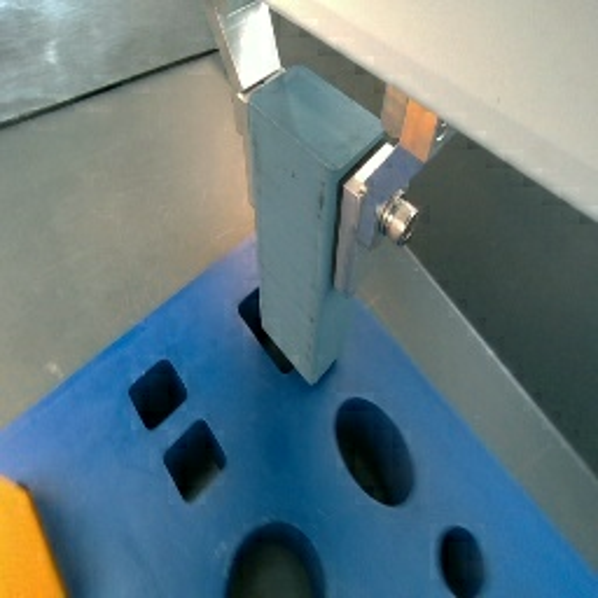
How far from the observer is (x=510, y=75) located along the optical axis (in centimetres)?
6.5

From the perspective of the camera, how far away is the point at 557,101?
62 millimetres

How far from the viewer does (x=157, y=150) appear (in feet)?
1.09

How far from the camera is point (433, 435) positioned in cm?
18.4

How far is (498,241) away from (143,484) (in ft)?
0.81

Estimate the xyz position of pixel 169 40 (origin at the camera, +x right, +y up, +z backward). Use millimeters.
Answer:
(-132, 208, -388)

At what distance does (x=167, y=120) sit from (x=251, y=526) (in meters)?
0.30

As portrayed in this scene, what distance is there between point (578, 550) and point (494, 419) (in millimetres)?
67

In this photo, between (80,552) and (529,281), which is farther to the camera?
(529,281)

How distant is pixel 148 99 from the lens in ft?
1.20

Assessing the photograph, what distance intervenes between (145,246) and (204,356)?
126 mm

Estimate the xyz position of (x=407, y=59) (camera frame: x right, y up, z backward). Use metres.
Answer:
(0.024, 0.038, -0.076)

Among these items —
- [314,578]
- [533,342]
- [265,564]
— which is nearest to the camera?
[314,578]

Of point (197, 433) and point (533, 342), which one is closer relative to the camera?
point (197, 433)

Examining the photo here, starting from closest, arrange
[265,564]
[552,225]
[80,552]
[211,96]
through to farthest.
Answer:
[80,552], [265,564], [552,225], [211,96]

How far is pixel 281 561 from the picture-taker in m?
0.20

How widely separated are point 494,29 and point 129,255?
10.57 inches

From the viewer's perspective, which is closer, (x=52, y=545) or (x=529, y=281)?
(x=52, y=545)

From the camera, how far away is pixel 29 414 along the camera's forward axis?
0.17 m

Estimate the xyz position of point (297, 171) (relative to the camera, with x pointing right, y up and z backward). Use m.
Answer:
(0.002, 0.030, -0.113)

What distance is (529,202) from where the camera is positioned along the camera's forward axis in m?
0.23

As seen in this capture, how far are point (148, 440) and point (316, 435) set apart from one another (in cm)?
8.0

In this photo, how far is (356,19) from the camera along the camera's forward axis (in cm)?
8.2
